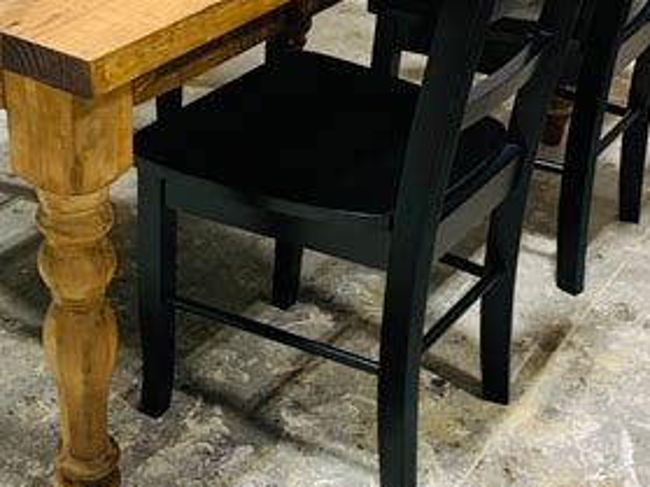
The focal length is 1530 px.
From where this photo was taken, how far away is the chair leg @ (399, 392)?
About 2.15 m from the camera.
